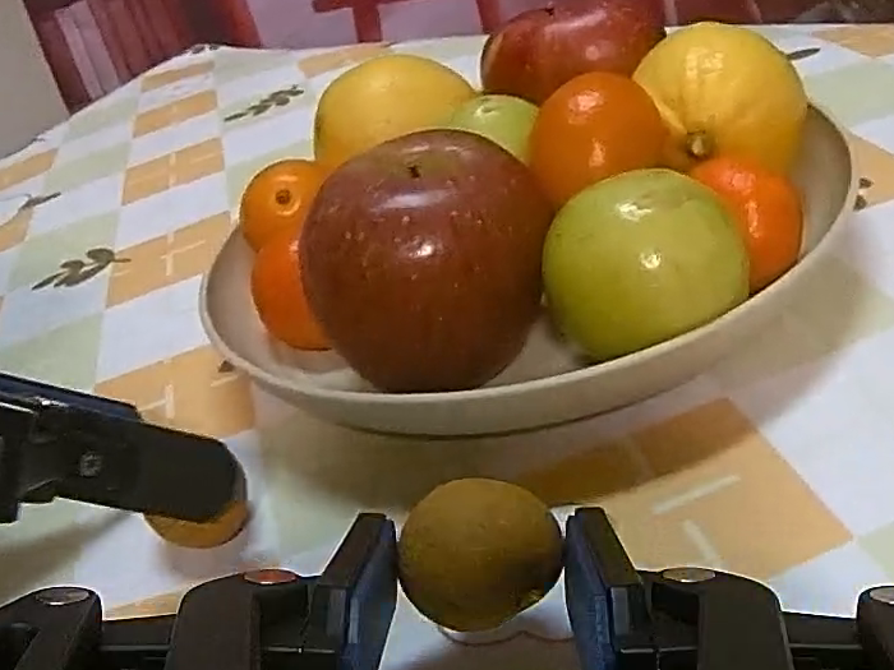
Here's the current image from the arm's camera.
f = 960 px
From the viewpoint of this photo, the green apple at pixel (648, 255) is 199 millimetres away.
From where the picture was taken, the small round fruit at pixel (484, 549) is about 139 millimetres away.
For the green apple at pixel (648, 255), the width is 44 millimetres.
The dark red apple at pixel (420, 244) is at a depth of 210 millimetres.
The beige plate appears at a camera distance of 195 millimetres.
